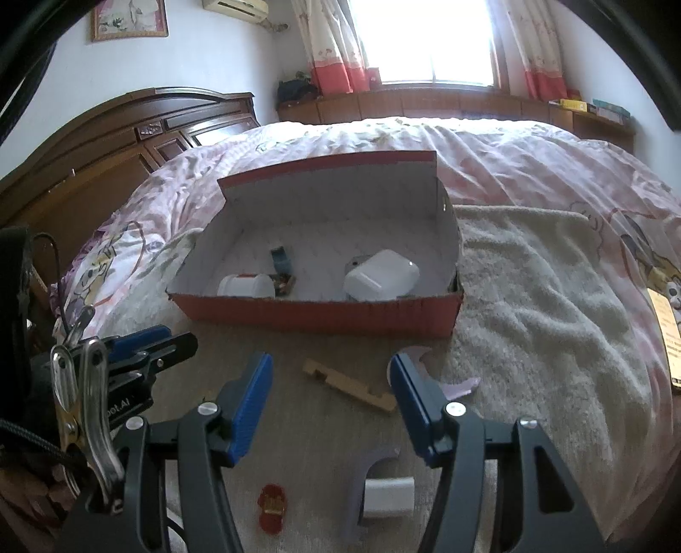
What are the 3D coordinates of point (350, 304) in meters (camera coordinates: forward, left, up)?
(0.176, -0.014, -0.009)

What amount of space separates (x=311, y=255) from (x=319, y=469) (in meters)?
0.216

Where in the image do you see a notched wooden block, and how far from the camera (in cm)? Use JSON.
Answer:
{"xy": [351, 385], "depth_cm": 17.5}

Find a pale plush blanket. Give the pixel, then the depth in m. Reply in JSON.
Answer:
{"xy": [532, 289], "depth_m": 0.193}

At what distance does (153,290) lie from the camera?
0.324 meters

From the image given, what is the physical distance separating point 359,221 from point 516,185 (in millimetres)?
254

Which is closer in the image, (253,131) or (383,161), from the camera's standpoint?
(383,161)

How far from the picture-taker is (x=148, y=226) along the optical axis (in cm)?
50.4

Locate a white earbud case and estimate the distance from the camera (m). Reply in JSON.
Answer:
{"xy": [381, 277], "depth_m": 0.188}

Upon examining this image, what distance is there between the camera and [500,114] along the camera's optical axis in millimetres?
1511

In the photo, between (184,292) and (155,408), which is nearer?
(155,408)

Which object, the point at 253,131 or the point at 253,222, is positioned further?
the point at 253,131

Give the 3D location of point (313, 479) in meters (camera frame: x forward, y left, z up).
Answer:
(0.143, 0.011, -0.128)

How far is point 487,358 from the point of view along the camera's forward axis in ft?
0.555

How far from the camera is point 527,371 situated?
0.151m

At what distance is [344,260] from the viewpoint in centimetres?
27.1

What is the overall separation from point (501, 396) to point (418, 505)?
9.5 centimetres

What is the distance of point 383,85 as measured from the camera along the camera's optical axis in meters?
1.965

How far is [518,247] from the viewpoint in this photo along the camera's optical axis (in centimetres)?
22.4

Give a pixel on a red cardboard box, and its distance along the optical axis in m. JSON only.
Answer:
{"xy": [324, 317], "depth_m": 0.195}

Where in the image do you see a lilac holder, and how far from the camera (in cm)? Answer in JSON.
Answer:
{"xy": [355, 488], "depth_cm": 13.4}

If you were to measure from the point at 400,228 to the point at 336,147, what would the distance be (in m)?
0.318
